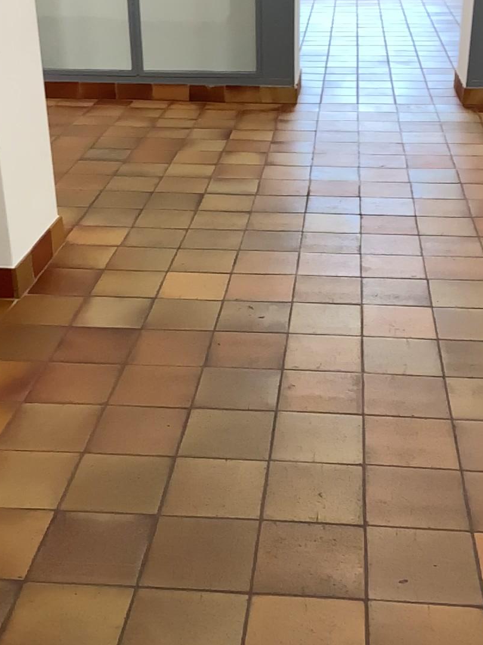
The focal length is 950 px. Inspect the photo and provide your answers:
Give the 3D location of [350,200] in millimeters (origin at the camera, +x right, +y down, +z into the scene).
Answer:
(514, -577, 4471)

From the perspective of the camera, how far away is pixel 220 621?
2046 mm

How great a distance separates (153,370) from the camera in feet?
9.90

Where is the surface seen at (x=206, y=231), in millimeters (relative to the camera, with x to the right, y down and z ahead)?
(-150, -394, 4124)

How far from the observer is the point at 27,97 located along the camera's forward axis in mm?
3562

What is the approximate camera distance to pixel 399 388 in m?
2.89

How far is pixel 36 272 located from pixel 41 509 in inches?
58.4

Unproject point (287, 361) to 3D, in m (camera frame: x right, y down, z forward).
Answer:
(0.15, 0.12, 3.05)

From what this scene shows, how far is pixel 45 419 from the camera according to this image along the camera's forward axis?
2.76 metres

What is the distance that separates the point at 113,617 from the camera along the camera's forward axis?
206 centimetres

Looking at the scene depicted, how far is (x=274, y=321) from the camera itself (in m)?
3.32

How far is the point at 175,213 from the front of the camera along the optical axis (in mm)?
4330

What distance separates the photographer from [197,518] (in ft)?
7.74
